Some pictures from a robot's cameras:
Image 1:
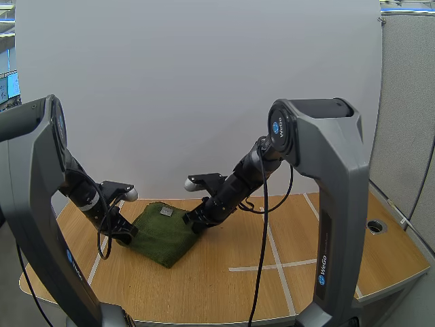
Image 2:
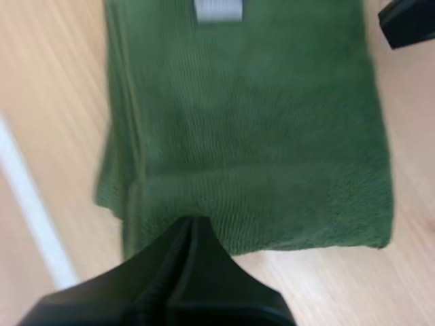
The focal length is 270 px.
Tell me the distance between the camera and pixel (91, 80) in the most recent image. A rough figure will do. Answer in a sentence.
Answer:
The camera's distance to pixel (91, 80) in the most recent image comes out to 19 centimeters.
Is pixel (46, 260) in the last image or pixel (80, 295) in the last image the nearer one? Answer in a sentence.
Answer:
Of the two, pixel (46, 260) in the last image and pixel (80, 295) in the last image, the one nearest the camera is pixel (80, 295) in the last image.
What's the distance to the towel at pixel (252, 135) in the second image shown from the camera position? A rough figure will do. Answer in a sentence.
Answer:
The camera sees the towel at pixel (252, 135) in the second image shown at a depth of 19 centimeters.
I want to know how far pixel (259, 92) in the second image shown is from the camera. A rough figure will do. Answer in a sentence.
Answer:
The estimated depth of pixel (259, 92) in the second image shown from the camera is 19 centimeters.
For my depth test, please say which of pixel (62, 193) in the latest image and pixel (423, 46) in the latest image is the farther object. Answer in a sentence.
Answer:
As for pixel (62, 193) in the latest image and pixel (423, 46) in the latest image, the farther away is pixel (423, 46) in the latest image.
